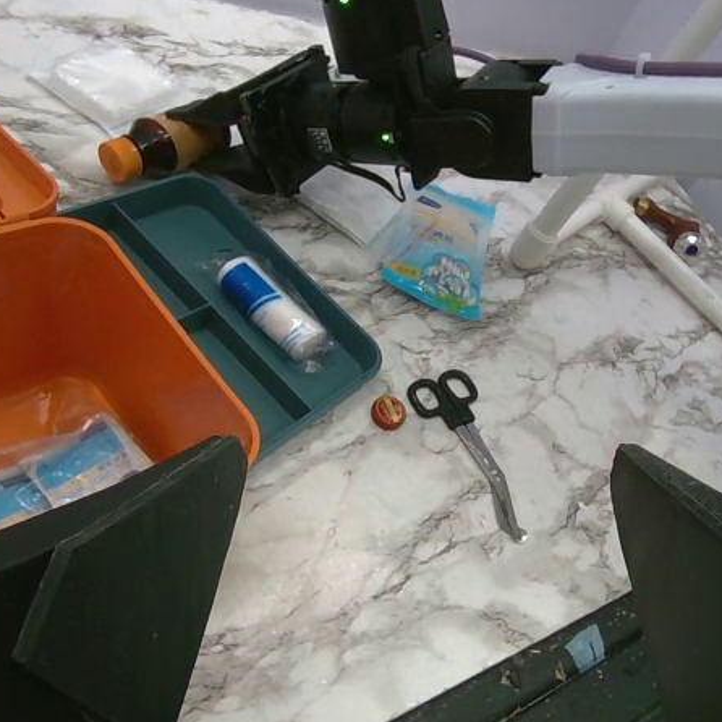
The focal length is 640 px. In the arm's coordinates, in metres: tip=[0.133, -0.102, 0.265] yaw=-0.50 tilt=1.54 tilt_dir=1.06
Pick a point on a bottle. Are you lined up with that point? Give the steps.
Bottle: at (161, 146)
Going straight down, the gripper lands at: (237, 688)
Error right in the picture ≈ -0.135 m
Error up in the picture ≈ 0.352 m
Picture right, in the arm's axes = (cos(yaw), sin(yaw)) = (cos(-0.50), sin(-0.50)) = (0.878, -0.479)
Picture up, in the arm's axes = (-sin(yaw), cos(yaw)) = (0.479, 0.878)
Move = error right × picture right + error up × picture up = -0.135 × (0.878, -0.479) + 0.352 × (0.479, 0.878) = (0.050, 0.374) m
New position = tip + move = (0.133, -0.102) + (0.050, 0.374) = (0.183, 0.272) m
Distance to move = √(0.050² + 0.374²) = 0.377 m
Lined up (within 0.02 m)? 0.377 ≥ 0.02, so no
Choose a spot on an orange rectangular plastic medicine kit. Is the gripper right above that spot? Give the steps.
Orange rectangular plastic medicine kit: at (42, 316)
Going straight down, the gripper lands at: (237, 688)
Error right in the picture ≈ -0.147 m
Error up in the picture ≈ 0.162 m
Picture right, in the arm's axes = (cos(yaw), sin(yaw)) = (cos(-0.50), sin(-0.50)) = (0.878, -0.479)
Picture up, in the arm's axes = (-sin(yaw), cos(yaw)) = (0.479, 0.878)
Move = error right × picture right + error up × picture up = -0.147 × (0.878, -0.479) + 0.162 × (0.479, 0.878) = (-0.051, 0.213) m
New position = tip + move = (0.133, -0.102) + (-0.051, 0.213) = (0.082, 0.111) m
Distance to move = √((-0.051)² + 0.213²) = 0.219 m
Lined up (within 0.02 m)? 0.219 ≥ 0.02, so no
